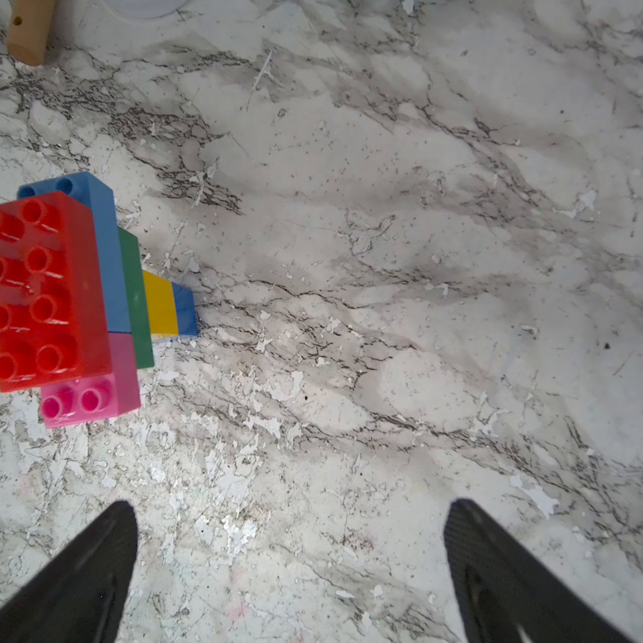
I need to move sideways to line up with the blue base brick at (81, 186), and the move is 8 cm to the left.
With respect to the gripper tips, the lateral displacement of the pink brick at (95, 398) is 8 cm to the left.
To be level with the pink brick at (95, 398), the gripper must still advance 5 cm.
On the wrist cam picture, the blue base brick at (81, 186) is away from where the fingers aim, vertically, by 7 cm up.
